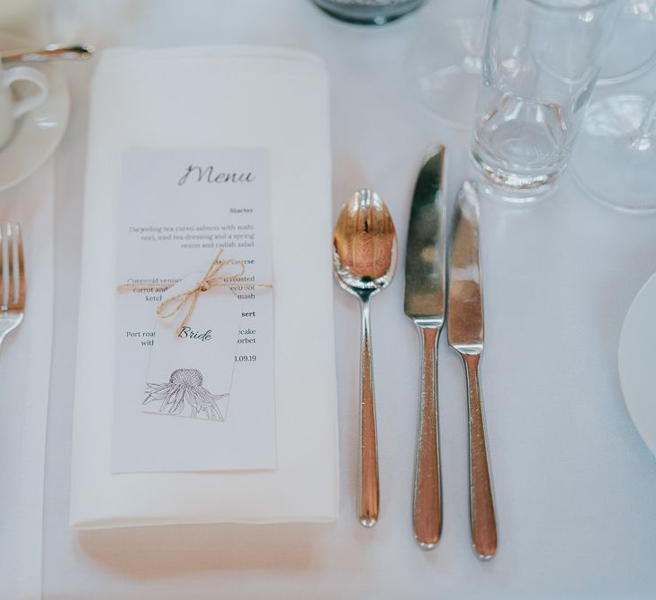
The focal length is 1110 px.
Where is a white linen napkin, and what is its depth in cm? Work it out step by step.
Position in the image: (301, 277)
Opposite edges: (214, 522), (218, 50)
Size in pixels = √((218 - 214)² + (522 - 50)²) = 472 px
Real size ≈ 28.7 cm
Distance from the camera = focal length · real size / size in pixels = 1110 · 28.7 / 472 = 67.5 cm
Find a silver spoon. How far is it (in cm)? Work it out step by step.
Position in the image: (365, 281)
Opposite edges: (363, 192), (368, 526)
Size in pixels = √((368 - 363)² + (526 - 192)²) = 334 px
Real size ≈ 20.5 cm
Distance from the camera = focal length · real size / size in pixels = 1110 · 20.5 / 334 = 68.1 cm
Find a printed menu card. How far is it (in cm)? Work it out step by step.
Position in the image: (193, 312)
Opposite edges: (193, 469), (195, 150)
Size in pixels = √((195 - 193)² + (469 - 150)²) = 319 px
Real size ≈ 18.8 cm
Distance from the camera = focal length · real size / size in pixels = 1110 · 18.8 / 319 = 65.4 cm
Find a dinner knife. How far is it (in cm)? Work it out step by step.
Position in the image: (428, 335)
Opposite edges: (426, 548), (442, 146)
Size in pixels = √((442 - 426)² + (548 - 146)²) = 402 px
Real size ≈ 24.1 cm
Distance from the camera = focal length · real size / size in pixels = 1110 · 24.1 / 402 = 66.5 cm
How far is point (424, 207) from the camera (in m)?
0.697
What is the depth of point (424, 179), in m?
0.708
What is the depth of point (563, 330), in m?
0.670
